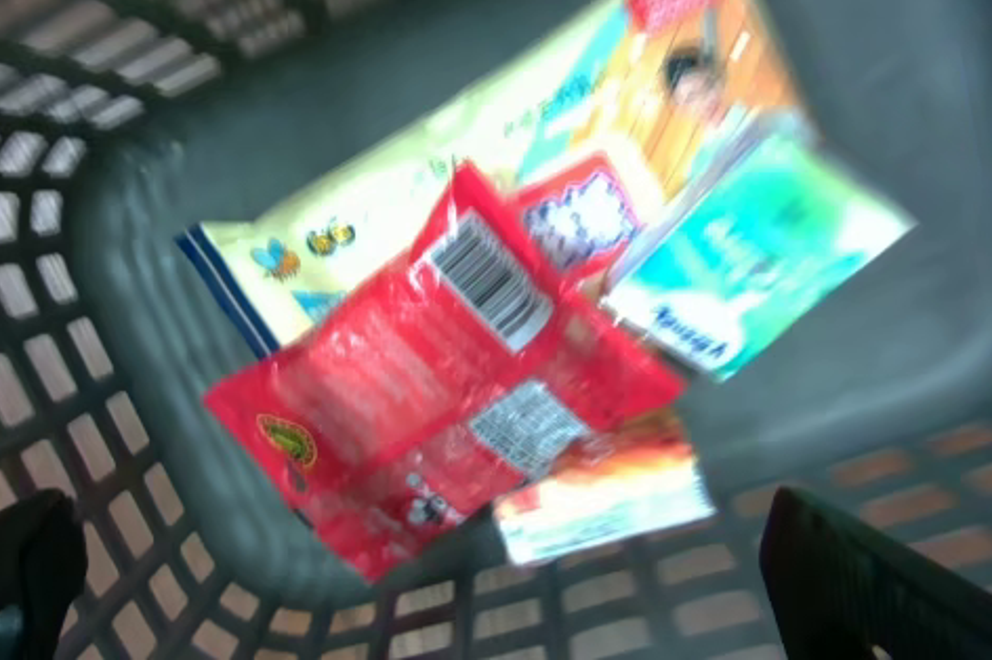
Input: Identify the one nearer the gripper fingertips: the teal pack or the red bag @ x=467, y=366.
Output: red bag
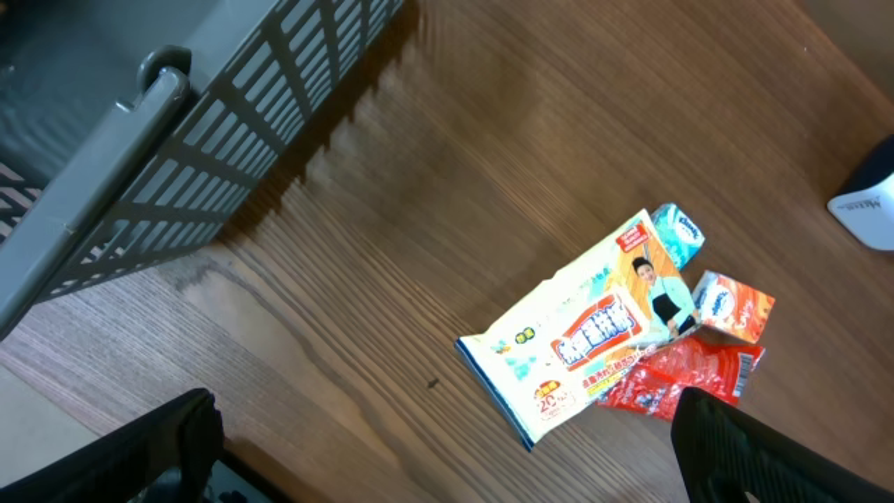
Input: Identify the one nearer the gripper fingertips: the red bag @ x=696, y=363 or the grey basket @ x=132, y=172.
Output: grey basket
